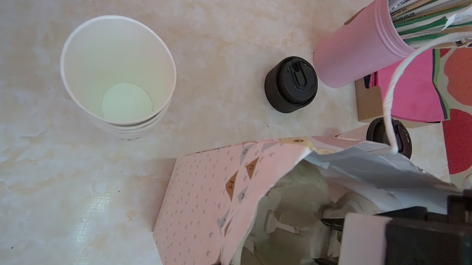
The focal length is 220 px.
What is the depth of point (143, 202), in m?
0.325
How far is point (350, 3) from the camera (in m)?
0.553
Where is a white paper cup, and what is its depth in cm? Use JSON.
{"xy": [117, 63], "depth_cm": 24.1}
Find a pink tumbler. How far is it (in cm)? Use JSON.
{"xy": [366, 45], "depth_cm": 38.1}
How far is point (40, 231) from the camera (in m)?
0.278
